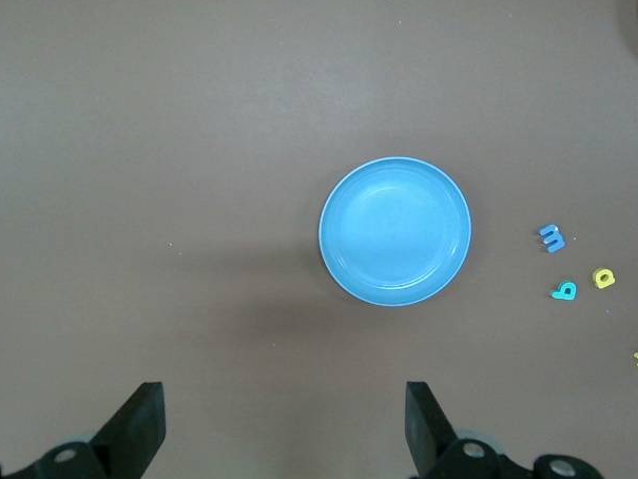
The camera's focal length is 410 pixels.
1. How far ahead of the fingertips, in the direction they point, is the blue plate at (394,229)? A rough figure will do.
39 cm ahead.
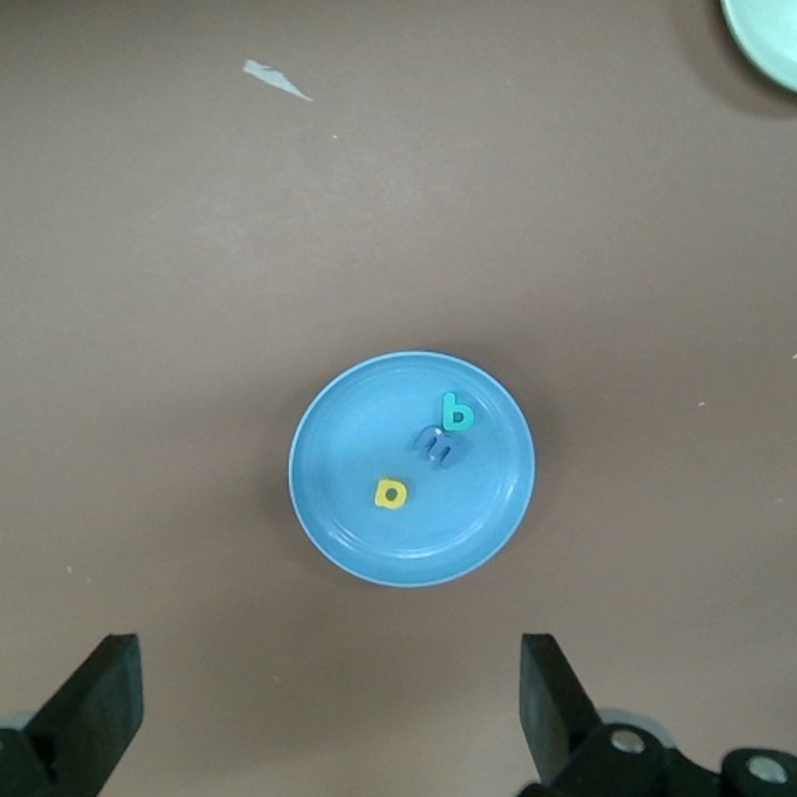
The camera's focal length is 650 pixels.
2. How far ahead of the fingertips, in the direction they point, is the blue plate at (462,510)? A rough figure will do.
37 cm ahead.
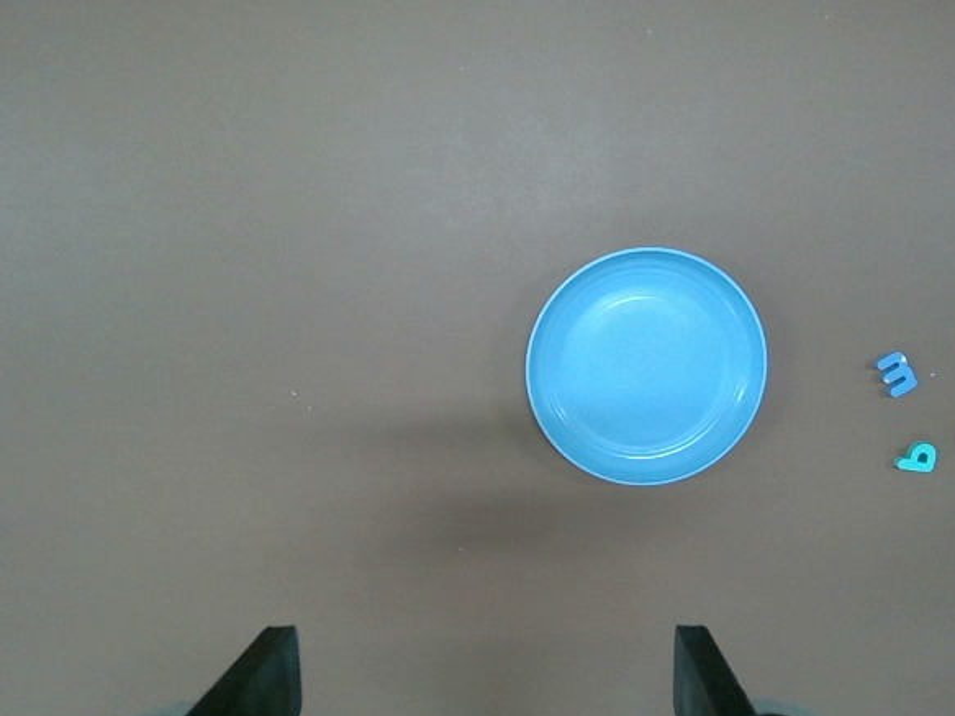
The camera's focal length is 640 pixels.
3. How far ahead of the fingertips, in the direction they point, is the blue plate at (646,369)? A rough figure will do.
38 cm ahead.
